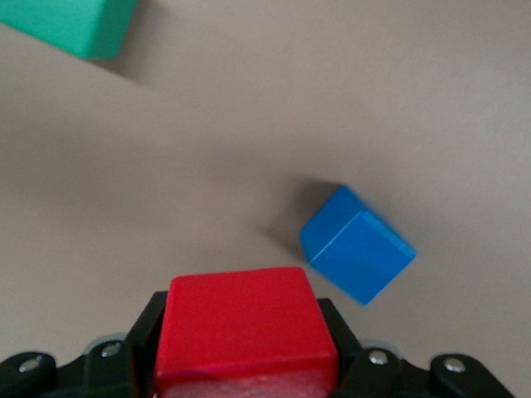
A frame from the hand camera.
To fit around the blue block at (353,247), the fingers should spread 2.6 inches.
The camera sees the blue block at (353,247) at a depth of 9.7 inches.
